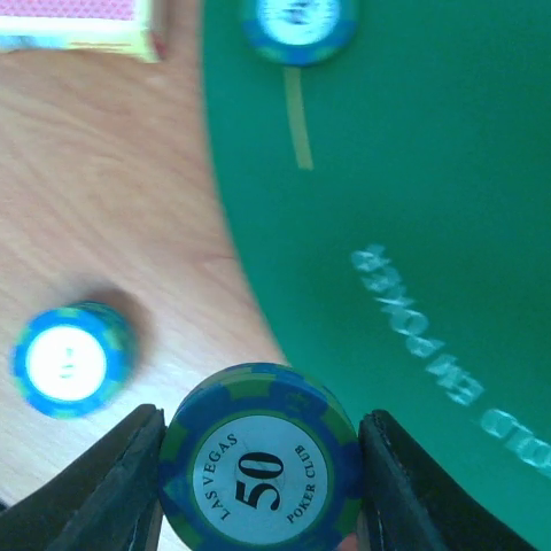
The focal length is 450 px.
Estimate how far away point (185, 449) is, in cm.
8.4
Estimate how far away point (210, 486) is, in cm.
8.4
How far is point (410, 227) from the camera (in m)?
0.173
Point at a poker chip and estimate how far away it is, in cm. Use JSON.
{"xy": [261, 471], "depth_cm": 8.3}
